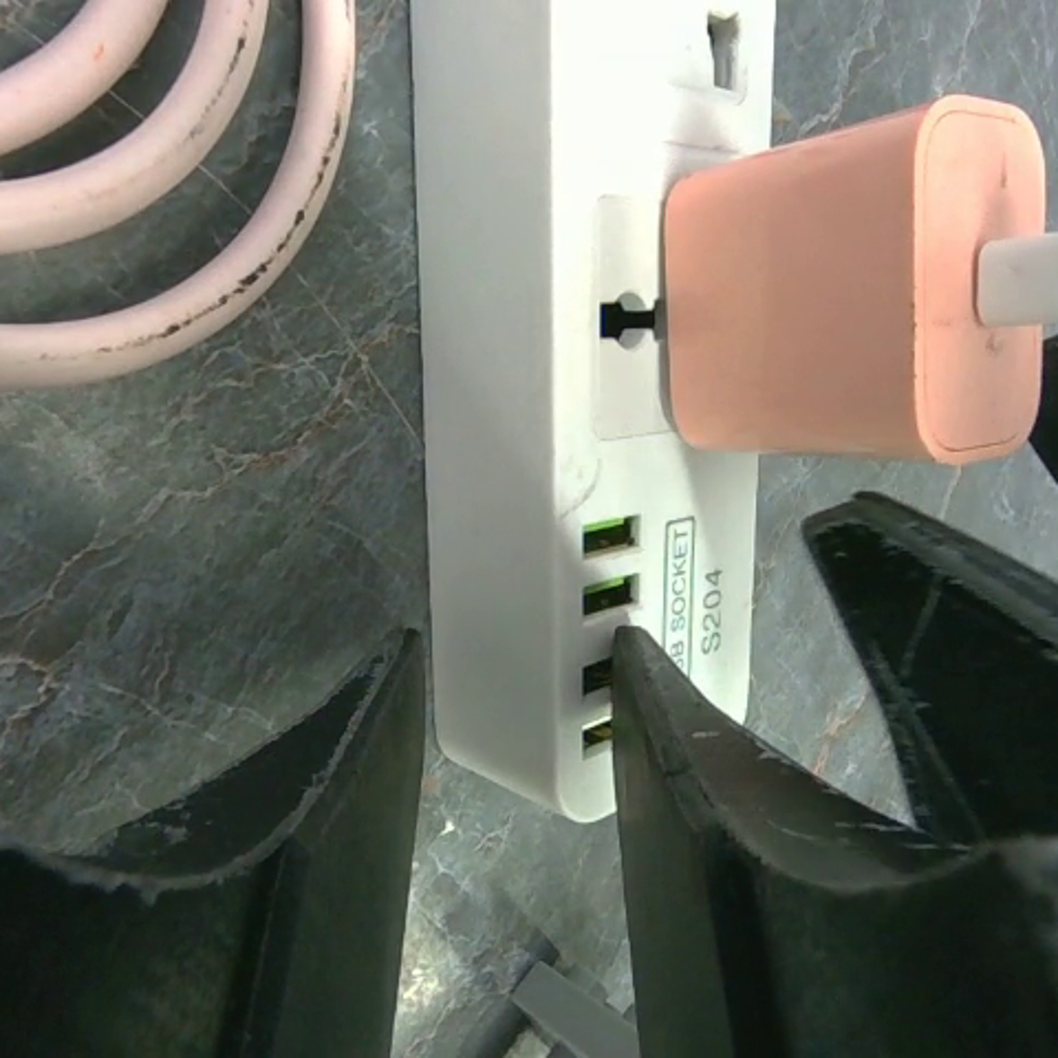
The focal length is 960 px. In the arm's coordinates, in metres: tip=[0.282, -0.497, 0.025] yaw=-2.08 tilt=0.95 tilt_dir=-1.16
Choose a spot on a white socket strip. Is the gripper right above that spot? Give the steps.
White socket strip: at (523, 331)
Spot straight below the gripper: (511, 651)
Error right in the picture ≈ -0.003 m
Error up in the picture ≈ 0.049 m
Picture right, in the arm's axes = (cos(yaw), sin(yaw)) = (cos(-2.08), sin(-2.08)) = (-0.487, -0.873)
Picture up, in the arm's axes = (-sin(yaw), cos(yaw)) = (0.873, -0.487)
Move = error right × picture right + error up × picture up = -0.003 × (-0.487, -0.873) + 0.049 × (0.873, -0.487) = (0.044, -0.021) m
Target = tip + move = (0.282, -0.497) + (0.044, -0.021) = (0.326, -0.518) m
Distance to move = √(0.044² + (-0.021)²) = 0.049 m
Lined up (within 0.02 m)? 0.049 ≥ 0.02, so no
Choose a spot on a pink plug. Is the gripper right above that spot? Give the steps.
Pink plug: at (851, 276)
Spot straight below the gripper: (511, 651)
Error right in the picture ≈ 0.016 m
Error up in the picture ≈ 0.055 m
Picture right, in the arm's axes = (cos(yaw), sin(yaw)) = (cos(-2.08), sin(-2.08)) = (-0.487, -0.873)
Picture up, in the arm's axes = (-sin(yaw), cos(yaw)) = (0.873, -0.487)
Move = error right × picture right + error up × picture up = 0.016 × (-0.487, -0.873) + 0.055 × (0.873, -0.487) = (0.040, -0.041) m
Target = tip + move = (0.282, -0.497) + (0.040, -0.041) = (0.322, -0.538) m
Distance to move = √(0.040² + (-0.041)²) = 0.057 m
Lined up (within 0.02 m)? 0.057 ≥ 0.02, so no
